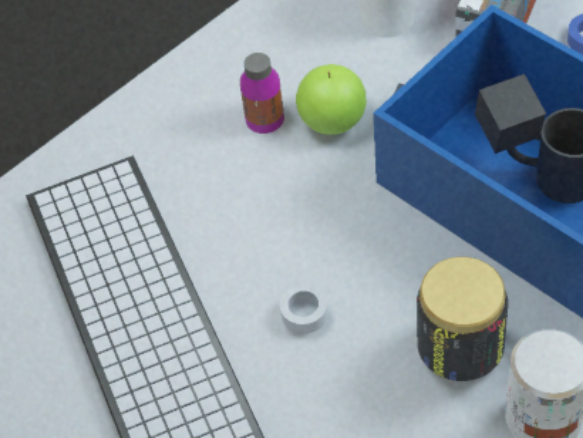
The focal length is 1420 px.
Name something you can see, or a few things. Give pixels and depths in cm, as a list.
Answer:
- can (548, 388): 128.9 cm
- mug (565, 169): 149.5 cm
- keyboard (151, 343): 146.1 cm

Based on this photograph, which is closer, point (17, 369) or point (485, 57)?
point (17, 369)

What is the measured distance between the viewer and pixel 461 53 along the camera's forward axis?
1.550 meters

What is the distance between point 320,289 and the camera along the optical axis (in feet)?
4.926

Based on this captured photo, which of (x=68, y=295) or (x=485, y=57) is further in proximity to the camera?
(x=485, y=57)

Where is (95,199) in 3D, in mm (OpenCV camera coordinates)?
(-218, -21, 1576)

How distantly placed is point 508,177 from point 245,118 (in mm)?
308

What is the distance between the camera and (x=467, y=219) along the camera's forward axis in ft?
4.891

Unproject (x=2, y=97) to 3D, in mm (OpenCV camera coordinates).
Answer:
(-550, -231, 2681)

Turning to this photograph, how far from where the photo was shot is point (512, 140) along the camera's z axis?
1486 mm

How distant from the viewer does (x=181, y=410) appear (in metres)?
1.412

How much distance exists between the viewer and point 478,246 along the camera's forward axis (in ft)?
4.959

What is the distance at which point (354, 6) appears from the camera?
1743 mm

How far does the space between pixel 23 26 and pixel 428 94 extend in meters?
1.440

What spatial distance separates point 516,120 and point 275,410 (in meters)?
0.385

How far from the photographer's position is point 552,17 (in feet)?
5.599

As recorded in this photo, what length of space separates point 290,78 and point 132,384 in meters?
0.446
